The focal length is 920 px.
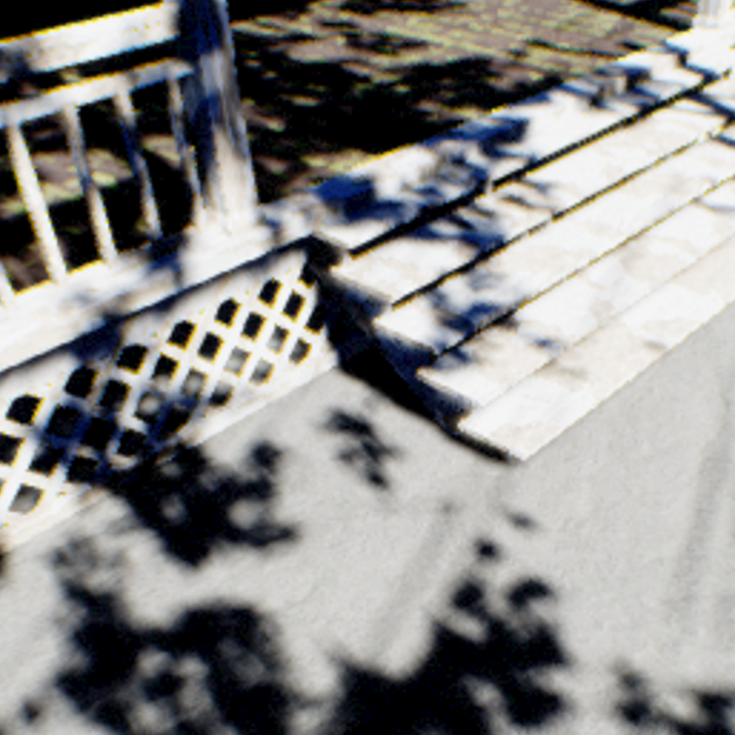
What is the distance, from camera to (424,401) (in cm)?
533

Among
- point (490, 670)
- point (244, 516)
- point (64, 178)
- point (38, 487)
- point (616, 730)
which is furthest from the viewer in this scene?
point (64, 178)

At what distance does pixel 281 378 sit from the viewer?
18.7 ft

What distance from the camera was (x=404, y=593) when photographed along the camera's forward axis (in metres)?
4.20

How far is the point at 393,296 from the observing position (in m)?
5.01

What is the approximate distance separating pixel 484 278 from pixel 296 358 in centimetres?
133

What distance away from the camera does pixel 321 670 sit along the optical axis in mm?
3837

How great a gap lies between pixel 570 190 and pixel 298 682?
3.71 meters

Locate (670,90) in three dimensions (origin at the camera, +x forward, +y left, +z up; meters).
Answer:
(7.03, -2.23, 1.94)

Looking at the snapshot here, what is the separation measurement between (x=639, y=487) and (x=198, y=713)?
99.6 inches

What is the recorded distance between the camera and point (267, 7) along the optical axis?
937 centimetres

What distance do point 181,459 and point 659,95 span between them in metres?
4.31

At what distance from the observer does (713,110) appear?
23.9ft

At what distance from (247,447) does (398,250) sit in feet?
4.62

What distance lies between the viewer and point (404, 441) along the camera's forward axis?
524 centimetres

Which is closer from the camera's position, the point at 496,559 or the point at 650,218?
the point at 496,559

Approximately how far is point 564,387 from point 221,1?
252 cm

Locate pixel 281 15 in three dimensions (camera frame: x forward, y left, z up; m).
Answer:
(9.10, 0.69, 2.97)

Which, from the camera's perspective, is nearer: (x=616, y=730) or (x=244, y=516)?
(x=616, y=730)

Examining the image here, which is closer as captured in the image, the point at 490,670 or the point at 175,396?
the point at 490,670

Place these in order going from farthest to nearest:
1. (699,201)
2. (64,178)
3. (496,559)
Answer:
(699,201) → (64,178) → (496,559)

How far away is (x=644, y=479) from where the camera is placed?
189 inches

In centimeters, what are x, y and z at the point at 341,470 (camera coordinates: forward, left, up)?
(505, 13, -59)
